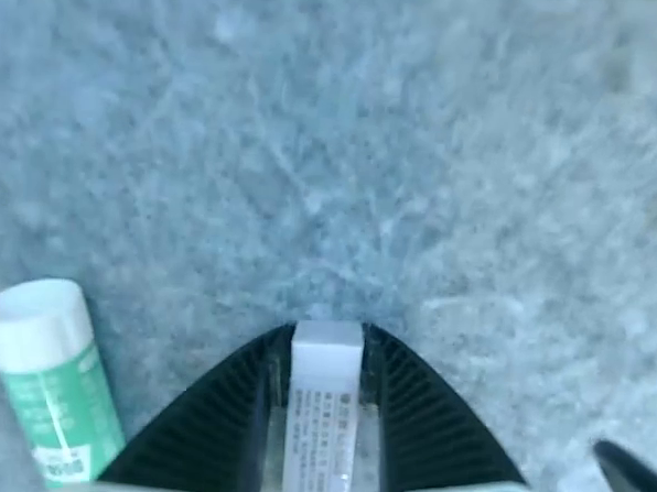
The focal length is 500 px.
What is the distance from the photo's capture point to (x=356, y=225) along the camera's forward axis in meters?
0.104

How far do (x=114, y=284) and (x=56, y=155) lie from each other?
0.030 metres

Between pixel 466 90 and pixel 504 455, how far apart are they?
0.216 feet

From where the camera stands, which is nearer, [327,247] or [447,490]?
[447,490]

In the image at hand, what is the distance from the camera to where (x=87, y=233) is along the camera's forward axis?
0.108 meters

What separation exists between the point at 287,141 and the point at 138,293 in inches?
1.95

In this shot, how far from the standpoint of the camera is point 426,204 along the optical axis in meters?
0.101

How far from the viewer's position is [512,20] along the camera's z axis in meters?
0.087

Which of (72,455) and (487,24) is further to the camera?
(72,455)

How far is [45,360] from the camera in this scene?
0.347ft

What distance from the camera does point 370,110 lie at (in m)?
0.094

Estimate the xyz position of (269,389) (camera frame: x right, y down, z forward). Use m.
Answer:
(-0.013, 0.032, 0.111)

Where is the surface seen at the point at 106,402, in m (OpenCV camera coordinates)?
(-0.053, 0.038, 0.121)

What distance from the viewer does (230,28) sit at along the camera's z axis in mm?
90

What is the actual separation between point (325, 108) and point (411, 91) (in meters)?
0.016

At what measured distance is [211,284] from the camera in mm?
112

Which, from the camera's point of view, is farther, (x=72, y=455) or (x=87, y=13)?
(x=72, y=455)
